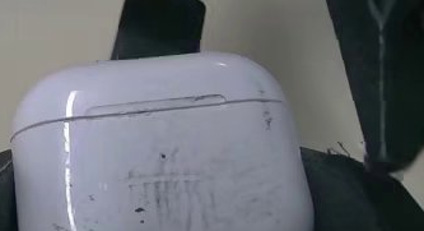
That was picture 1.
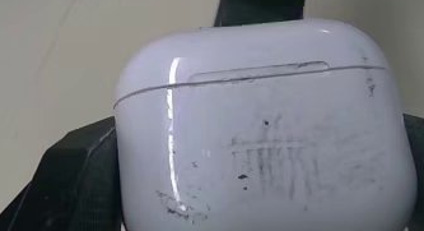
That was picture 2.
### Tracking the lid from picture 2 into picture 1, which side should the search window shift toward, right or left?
left

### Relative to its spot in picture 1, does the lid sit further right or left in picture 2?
right

